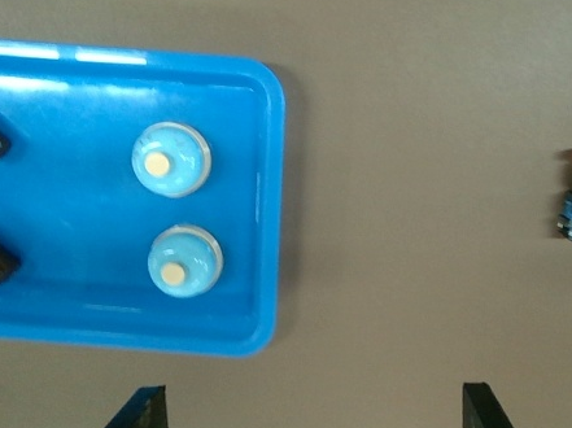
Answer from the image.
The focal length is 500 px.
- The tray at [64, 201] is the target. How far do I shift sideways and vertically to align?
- left by 24.8 cm, up by 3.4 cm
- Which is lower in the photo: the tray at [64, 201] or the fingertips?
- the fingertips
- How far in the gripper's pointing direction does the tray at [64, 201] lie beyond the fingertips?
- 30.4 cm
